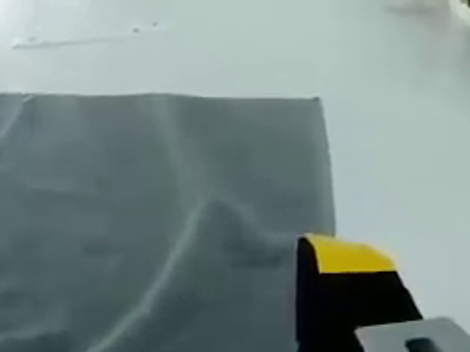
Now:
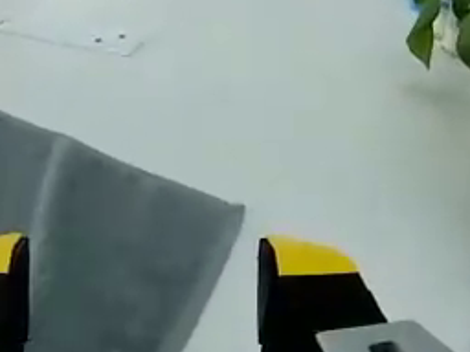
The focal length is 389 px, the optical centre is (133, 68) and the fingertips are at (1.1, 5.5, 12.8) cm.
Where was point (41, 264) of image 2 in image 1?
[196, 178]
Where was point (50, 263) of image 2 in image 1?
[202, 173]
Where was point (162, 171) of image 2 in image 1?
[245, 95]
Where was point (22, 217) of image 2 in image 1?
[158, 154]
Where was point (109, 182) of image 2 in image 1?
[212, 112]
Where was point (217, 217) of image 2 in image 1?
[303, 110]
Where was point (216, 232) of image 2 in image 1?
[308, 120]
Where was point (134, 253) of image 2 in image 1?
[261, 148]
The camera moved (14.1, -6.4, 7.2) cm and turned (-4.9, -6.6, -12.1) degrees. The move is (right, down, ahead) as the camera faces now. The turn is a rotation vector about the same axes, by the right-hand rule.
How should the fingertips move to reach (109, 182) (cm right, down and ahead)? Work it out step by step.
In image 1: (212, 112)
Lens distortion: small
With the camera's turn undone = (212, 112) rotated by (4.9, 6.6, 12.1) degrees = (251, 100)
Disparity in x = 251 − 109 = 142 px
Pixels from centre = 251 − 133 = 118 px
Depth = (focal length × move right − pixels from centre × move ahead) ÷ disparity = (389 × 14.1 − 118 × 7.2) ÷ 142 = (5484.9 − 849.6) ÷ 142 = 4635.3 ÷ 142 = 32.6 cm
Right of the camera ≈ -2.1 cm
Down from the camera ≈ 9.9 cm
From the fingertips = (right, down, depth) − fingertips = (-2.1, 9.9, 32.6) − (1.1, 5.5, 12.8) = (-3.2, 4.4, 19.8) cm
Between the fingers? no
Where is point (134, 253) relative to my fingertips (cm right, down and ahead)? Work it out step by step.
In image 1: (261, 148)
Lens distortion: significant, but it mostly cancels in the depth
With the camera's turn undone = (261, 148) rotated by (4.9, 6.6, 12.1) degrees = (293, 147)
Disparity in x = 293 − 134 = 159 px
Pixels from centre = 293 − 133 = 160 px
Depth = (focal length × move right − pixels from centre × move ahead) ÷ disparity = (389 × 14.1 − 160 × 7.2) ÷ 159 = (5484.9 − 1152) ÷ 159 = 4332.9 ÷ 159 = 27.3 cm
Right of the camera ≈ 0.1 cm
Down from the camera ≈ 14.3 cm
From the fingertips = (right, down, depth) − fingertips = (0.1, 14.3, 27.3) − (1.1, 5.5, 12.8) = (-1.0, 8.8, 14.5) cm
Between the fingers? no
